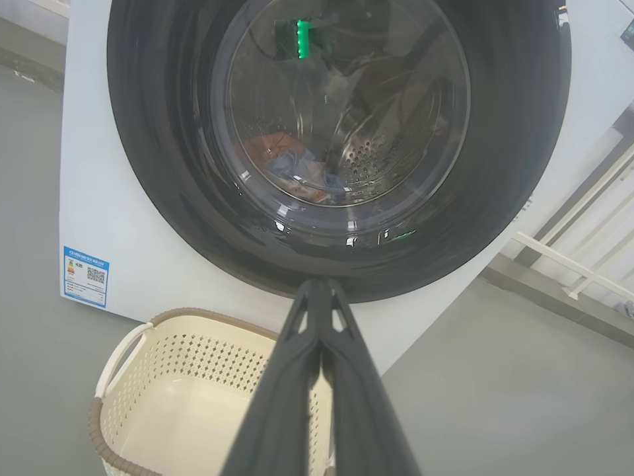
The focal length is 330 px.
the spot at pixel (20,410) distance to camera (m) = 0.399
nearer item, the spot at pixel (445,422) vs the door @ (171,165) = door @ (171,165)
the spot at pixel (375,95) observed depth (m) = 0.379
